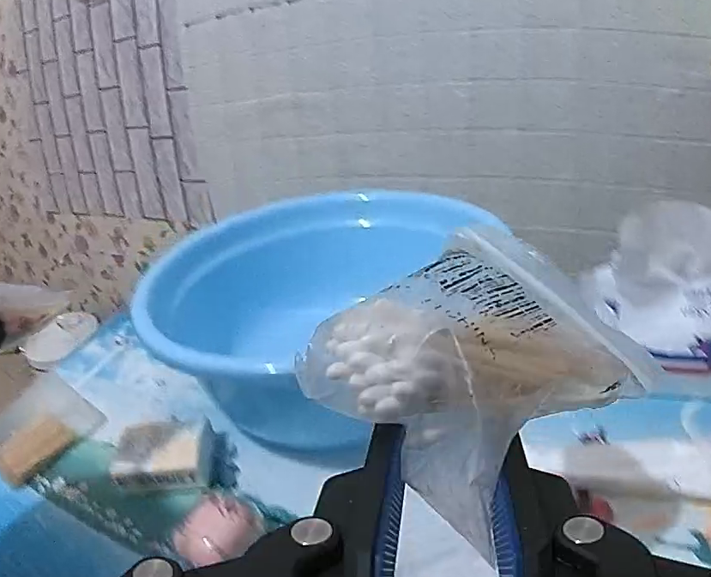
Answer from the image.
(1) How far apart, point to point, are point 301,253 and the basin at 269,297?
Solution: Approx. 4.6 centimetres
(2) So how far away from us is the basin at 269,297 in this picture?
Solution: Approx. 44.0 centimetres
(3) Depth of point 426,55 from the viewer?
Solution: Approx. 71.5 centimetres
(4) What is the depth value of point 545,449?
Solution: Approx. 26.5 centimetres
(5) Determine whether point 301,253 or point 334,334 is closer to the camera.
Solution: Point 334,334
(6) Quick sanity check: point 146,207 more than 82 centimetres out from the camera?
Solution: Yes
